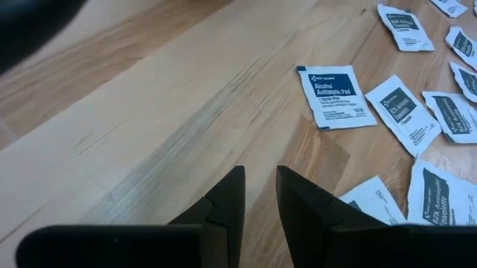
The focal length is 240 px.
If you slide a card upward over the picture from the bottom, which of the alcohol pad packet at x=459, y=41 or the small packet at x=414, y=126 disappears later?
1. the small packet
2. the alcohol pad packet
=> 2. the alcohol pad packet
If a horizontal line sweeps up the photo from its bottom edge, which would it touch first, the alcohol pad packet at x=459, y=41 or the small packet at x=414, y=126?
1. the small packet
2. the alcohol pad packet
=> 1. the small packet
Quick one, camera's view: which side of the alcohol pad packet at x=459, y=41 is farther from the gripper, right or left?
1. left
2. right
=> 2. right
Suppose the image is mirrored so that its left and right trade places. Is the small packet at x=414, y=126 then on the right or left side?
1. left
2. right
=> 1. left
